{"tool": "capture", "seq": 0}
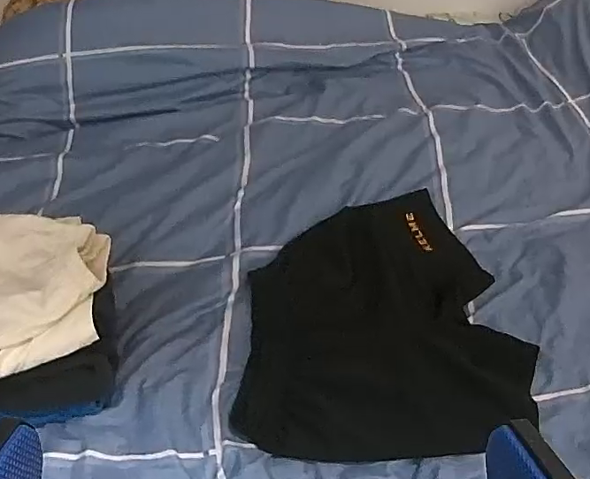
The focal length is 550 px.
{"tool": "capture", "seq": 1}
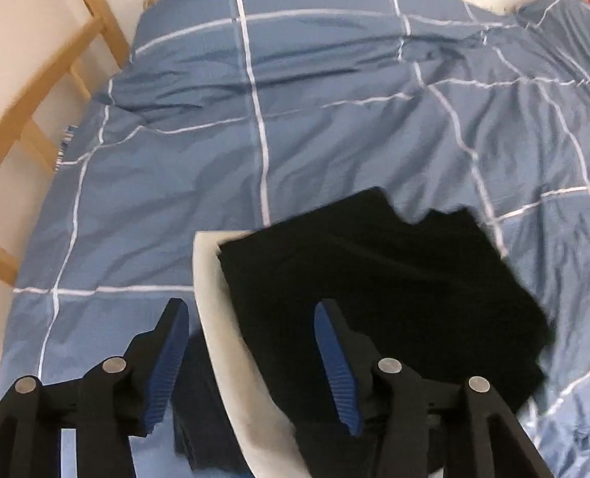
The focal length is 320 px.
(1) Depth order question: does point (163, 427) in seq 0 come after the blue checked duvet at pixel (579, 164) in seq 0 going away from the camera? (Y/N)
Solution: N
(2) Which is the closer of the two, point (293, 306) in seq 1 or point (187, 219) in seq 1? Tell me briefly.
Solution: Point (293, 306) in seq 1 is closest.
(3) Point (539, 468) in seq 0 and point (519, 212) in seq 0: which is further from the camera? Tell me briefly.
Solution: Point (519, 212) in seq 0.
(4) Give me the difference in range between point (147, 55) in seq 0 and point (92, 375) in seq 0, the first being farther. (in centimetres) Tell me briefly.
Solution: My estimate is 39.9 centimetres.
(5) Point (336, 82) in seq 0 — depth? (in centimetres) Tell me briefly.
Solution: Approximately 101.6 centimetres.
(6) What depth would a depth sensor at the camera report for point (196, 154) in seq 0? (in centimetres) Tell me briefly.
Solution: Roughly 87.3 centimetres from the viewpoint.
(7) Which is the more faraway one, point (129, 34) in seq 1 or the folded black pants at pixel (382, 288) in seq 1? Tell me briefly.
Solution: Point (129, 34) in seq 1 lies farther out.
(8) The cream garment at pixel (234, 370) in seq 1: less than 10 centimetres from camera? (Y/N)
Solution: N
